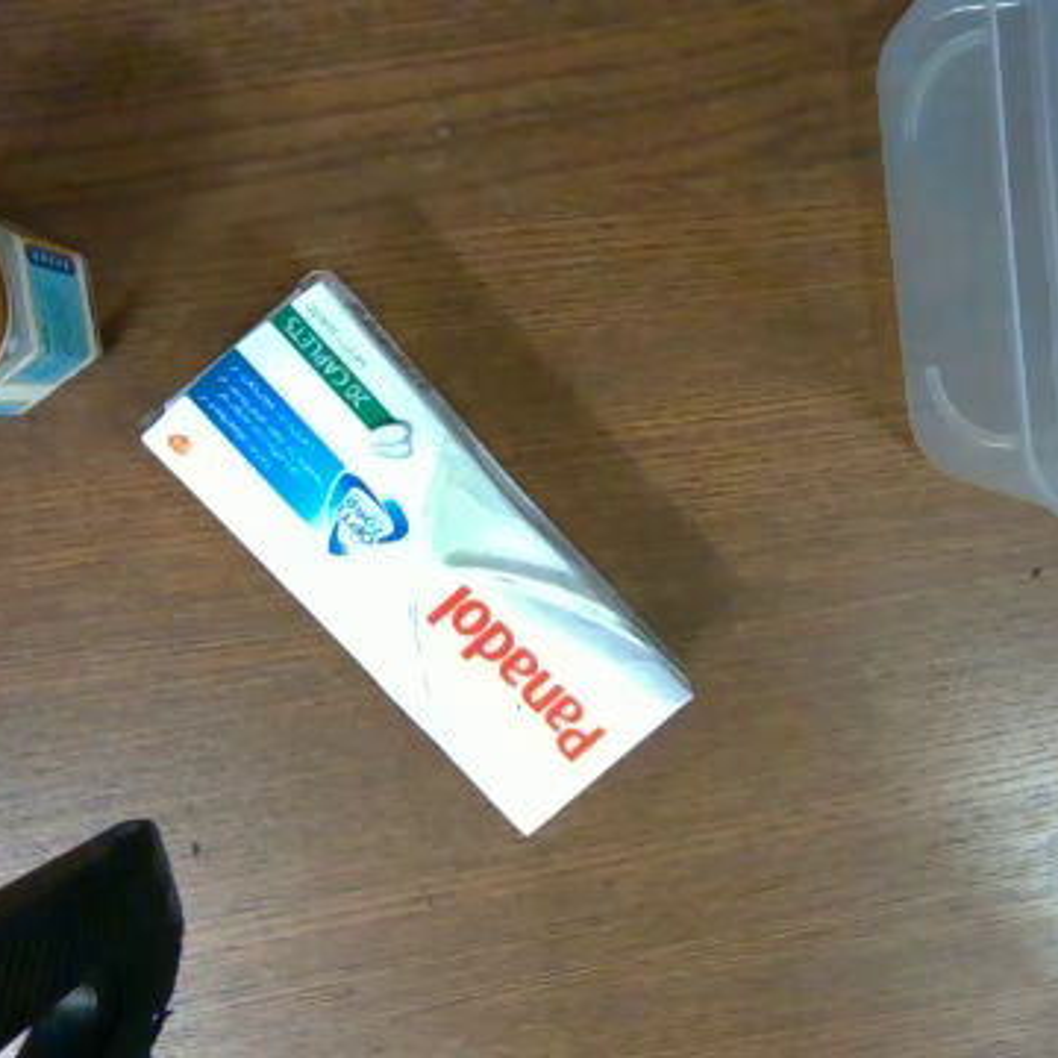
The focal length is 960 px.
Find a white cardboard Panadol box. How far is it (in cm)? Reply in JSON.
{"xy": [312, 442], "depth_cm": 19.6}
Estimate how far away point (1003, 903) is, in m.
0.262
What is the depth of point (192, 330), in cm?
21.9
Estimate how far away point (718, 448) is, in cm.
23.5
